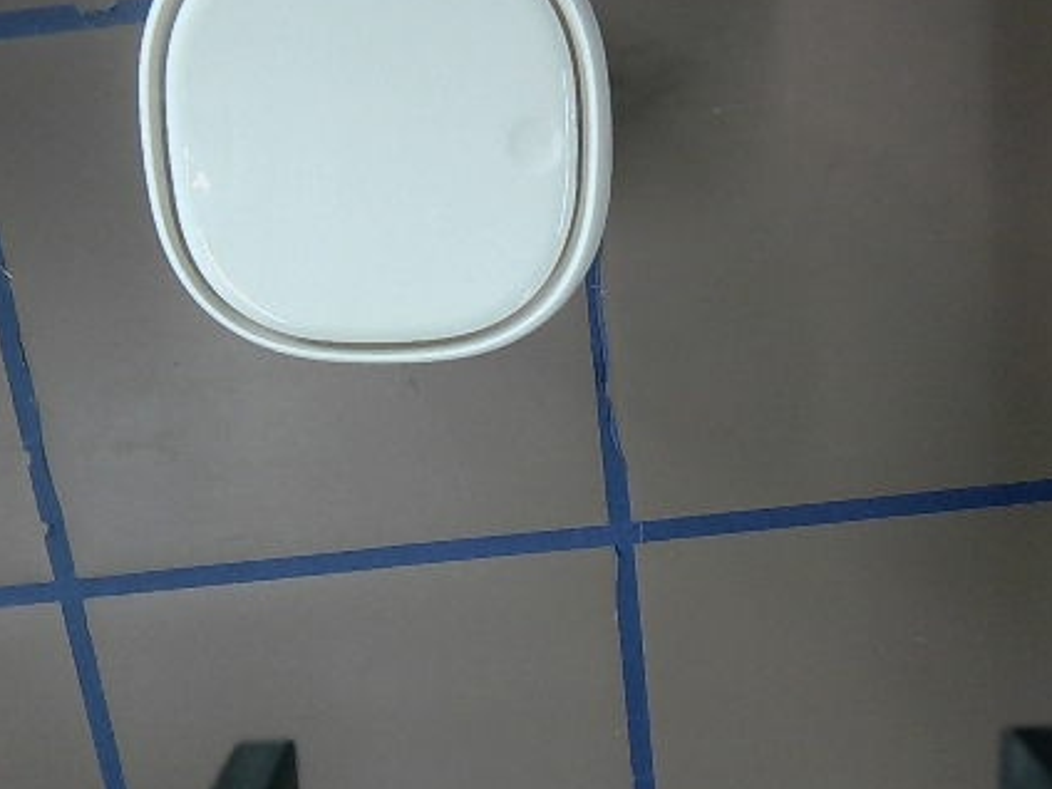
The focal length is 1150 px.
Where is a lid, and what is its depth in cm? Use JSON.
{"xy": [378, 120], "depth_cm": 31.5}
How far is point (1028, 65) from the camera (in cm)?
44.6
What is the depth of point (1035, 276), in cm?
46.9
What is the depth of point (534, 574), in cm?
50.3
